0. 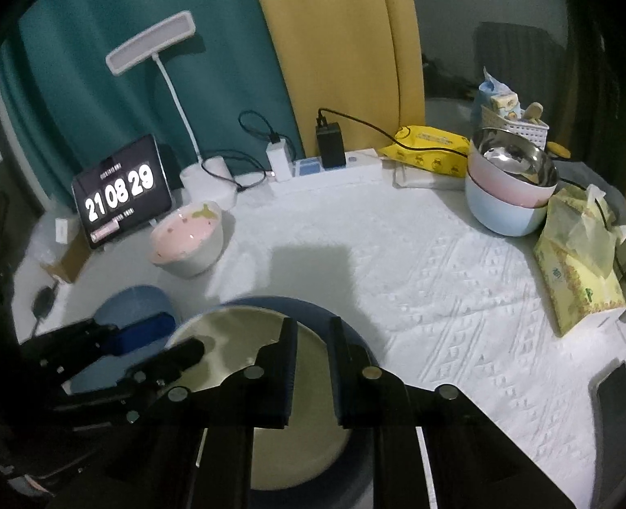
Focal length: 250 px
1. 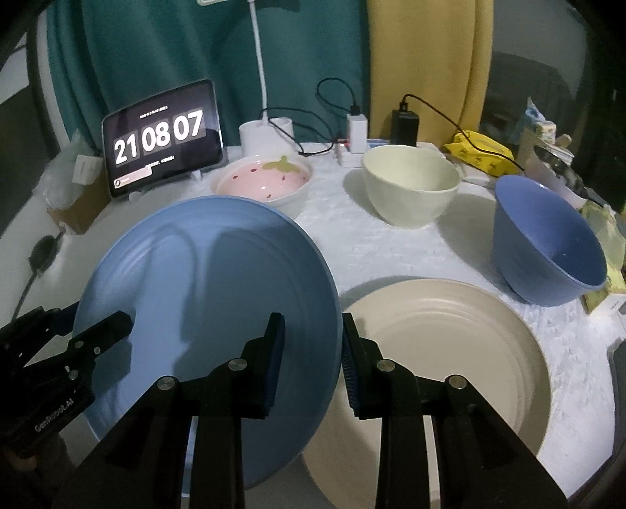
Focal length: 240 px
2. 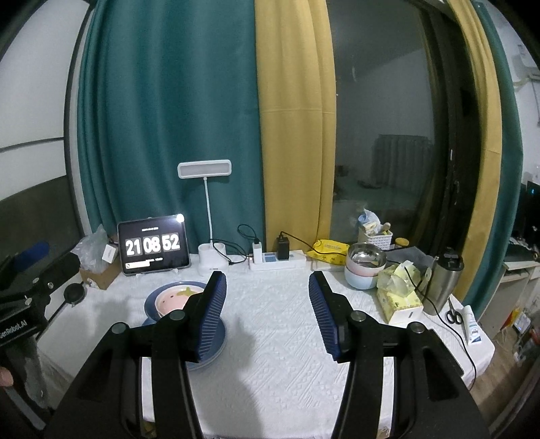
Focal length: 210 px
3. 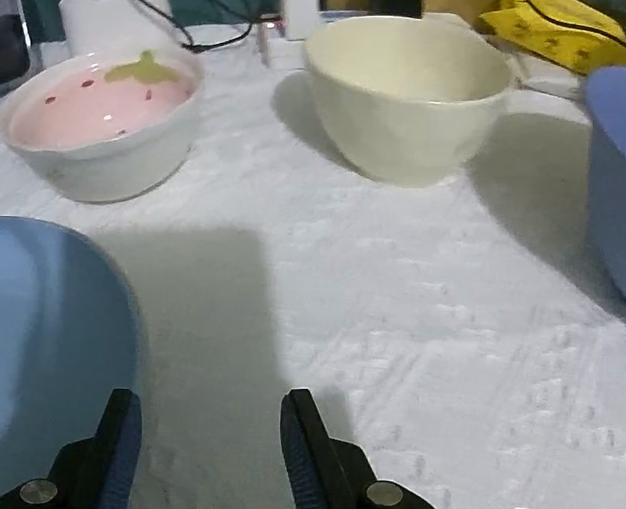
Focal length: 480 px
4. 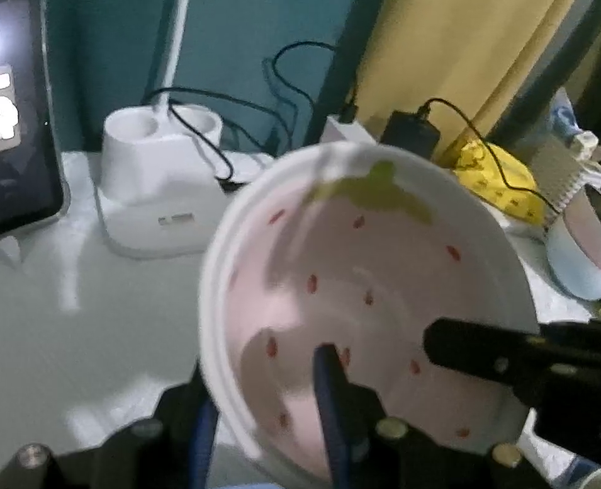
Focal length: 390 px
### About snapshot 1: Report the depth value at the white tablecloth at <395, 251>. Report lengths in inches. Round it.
10

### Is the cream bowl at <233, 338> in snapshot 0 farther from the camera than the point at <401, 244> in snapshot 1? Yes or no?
no

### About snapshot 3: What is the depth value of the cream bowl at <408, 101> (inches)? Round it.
8

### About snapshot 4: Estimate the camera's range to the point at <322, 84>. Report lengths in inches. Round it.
14

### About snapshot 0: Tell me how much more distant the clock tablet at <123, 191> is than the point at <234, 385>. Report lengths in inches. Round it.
13

